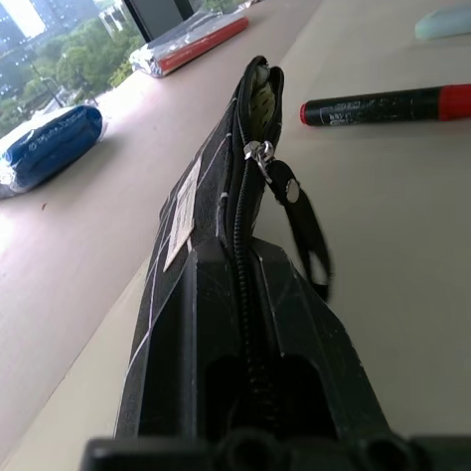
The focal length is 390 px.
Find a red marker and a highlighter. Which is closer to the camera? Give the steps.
Red marker: at (407, 102), depth ≈ 21.9 cm
Highlighter: at (468, 17), depth ≈ 27.0 cm
Depths: 21.9 < 27.0
Closer: red marker
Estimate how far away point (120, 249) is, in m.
0.272
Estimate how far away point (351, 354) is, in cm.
6.5
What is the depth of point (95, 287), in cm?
25.3
